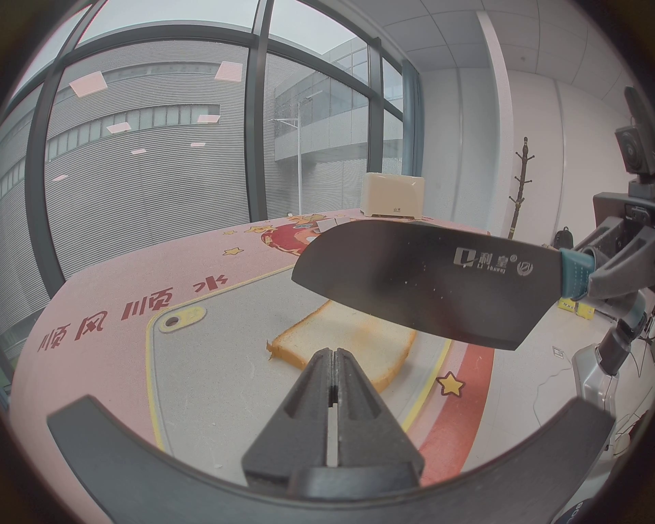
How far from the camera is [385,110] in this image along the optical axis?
181.6cm

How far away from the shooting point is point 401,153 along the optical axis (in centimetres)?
223.6

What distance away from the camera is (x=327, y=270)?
0.114 meters

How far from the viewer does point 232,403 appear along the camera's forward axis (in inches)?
2.94

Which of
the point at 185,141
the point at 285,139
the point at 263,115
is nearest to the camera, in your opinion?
the point at 185,141

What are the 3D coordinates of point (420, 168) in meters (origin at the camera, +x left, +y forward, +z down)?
(-1.413, 2.320, -1.415)

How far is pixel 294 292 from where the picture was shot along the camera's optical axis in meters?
0.181

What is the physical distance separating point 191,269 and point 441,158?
121.43 inches

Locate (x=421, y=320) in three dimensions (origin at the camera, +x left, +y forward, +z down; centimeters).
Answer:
(-5.2, 8.9, 3.3)

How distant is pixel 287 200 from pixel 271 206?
6.12 inches

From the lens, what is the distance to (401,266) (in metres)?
0.088

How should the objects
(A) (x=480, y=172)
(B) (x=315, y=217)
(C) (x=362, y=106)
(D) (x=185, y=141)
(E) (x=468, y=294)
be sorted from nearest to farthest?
(E) (x=468, y=294) → (B) (x=315, y=217) → (D) (x=185, y=141) → (C) (x=362, y=106) → (A) (x=480, y=172)

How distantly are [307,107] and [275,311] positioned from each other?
5.467 feet

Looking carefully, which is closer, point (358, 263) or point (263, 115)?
point (358, 263)

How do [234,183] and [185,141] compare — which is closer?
[185,141]

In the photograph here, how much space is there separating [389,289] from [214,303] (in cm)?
16.0

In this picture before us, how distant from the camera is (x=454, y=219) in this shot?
2.253 metres

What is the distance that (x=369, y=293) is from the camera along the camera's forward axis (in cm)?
10.2

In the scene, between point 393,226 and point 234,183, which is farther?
point 234,183

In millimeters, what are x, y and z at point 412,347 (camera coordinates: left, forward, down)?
(-61, 112, 62)

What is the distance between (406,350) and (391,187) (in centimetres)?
60.1

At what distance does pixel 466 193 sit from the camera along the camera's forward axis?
202.0 centimetres

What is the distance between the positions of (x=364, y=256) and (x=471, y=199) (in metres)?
2.886
